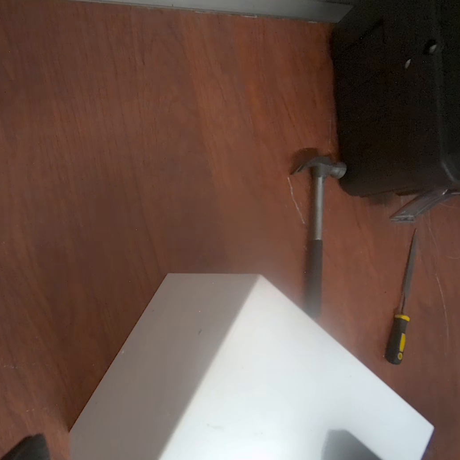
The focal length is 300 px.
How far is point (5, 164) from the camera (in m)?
0.232
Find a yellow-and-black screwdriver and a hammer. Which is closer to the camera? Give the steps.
Yellow-and-black screwdriver: pixel (395, 351), depth ~ 38.9 cm
Hammer: pixel (321, 165), depth ~ 33.5 cm
Compare the depths: 33.5 < 38.9
Closer to the camera: hammer
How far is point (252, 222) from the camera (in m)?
0.319
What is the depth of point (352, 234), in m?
0.371
